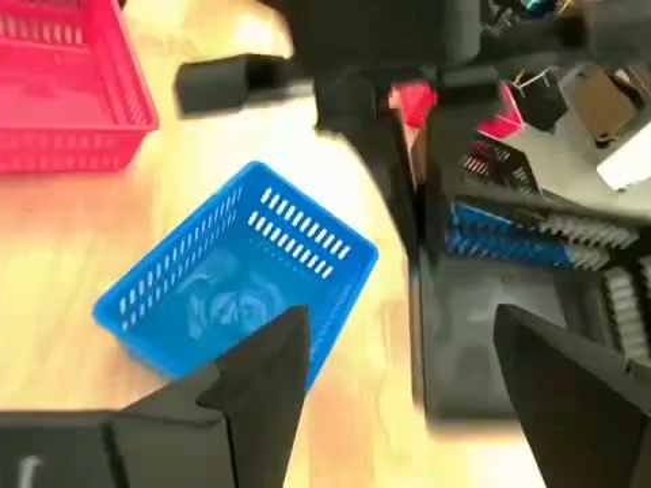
(1) lateral/vertical alignment correction for the black basket at (478, 323)
Roughly is fine.
Solution: right 52 mm, down 67 mm
(2) How much approach distance remains between the fingertips and the black basket at (478, 323)? Roughly is fine.
Solution: around 113 mm
(3) Which way to the blue basket at (236, 285) from the tool tip, left or right?
Solution: left
(4) What forward advance puts the fingertips level with the blue basket at (236, 285)? Roughly is fine.
Solution: around 185 mm
